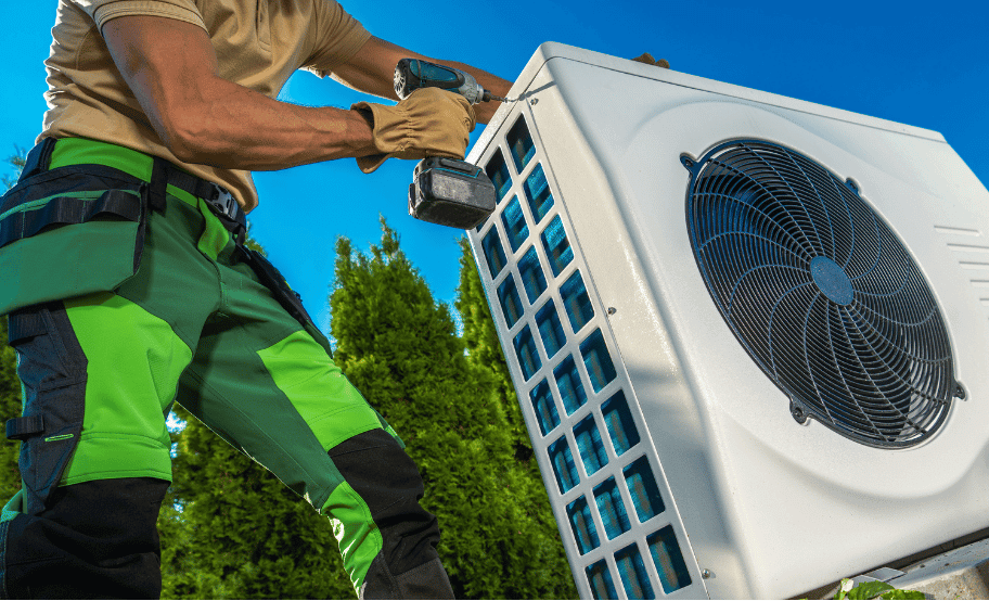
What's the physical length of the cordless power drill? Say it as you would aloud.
twenty-one centimetres
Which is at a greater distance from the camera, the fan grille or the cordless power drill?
the fan grille
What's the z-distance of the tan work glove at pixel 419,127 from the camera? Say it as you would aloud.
ninety-eight centimetres
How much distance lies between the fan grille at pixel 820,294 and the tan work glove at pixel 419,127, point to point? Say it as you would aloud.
sixty-eight centimetres
